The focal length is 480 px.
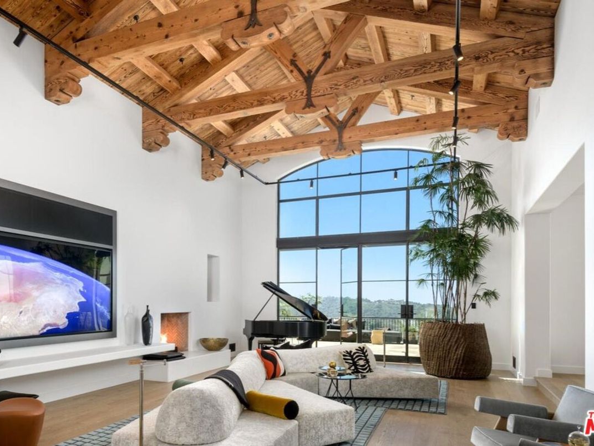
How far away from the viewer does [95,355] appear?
6.06 meters

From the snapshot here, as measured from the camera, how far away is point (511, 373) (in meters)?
8.50

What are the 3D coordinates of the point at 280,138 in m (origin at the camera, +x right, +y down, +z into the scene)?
(-0.34, -1.73, 9.93)

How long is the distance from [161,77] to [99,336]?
407cm

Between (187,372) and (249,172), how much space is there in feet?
14.2

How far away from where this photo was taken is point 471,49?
606 centimetres

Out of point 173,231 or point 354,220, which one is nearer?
point 173,231

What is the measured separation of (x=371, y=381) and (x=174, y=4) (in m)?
5.51

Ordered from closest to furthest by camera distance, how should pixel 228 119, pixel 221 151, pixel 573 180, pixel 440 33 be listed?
pixel 573 180
pixel 440 33
pixel 228 119
pixel 221 151

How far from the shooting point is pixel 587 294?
12.6 feet

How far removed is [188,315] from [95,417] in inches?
155

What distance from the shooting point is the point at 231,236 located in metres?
11.1

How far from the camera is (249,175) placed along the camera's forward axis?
37.8 ft

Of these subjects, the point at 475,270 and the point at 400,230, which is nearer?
the point at 475,270

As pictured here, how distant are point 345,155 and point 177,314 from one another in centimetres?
439

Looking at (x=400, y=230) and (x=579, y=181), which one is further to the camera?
(x=400, y=230)

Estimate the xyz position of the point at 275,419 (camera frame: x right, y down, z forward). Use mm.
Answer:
(-169, 1574, 3892)

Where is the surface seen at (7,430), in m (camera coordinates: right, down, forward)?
(-2.34, 1.68, 3.94)

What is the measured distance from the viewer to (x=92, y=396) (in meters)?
6.43

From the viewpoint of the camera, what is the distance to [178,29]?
17.9ft

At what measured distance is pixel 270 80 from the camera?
30.3ft

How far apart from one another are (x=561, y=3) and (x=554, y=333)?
16.6ft

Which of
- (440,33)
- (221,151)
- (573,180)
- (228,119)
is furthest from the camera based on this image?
(221,151)
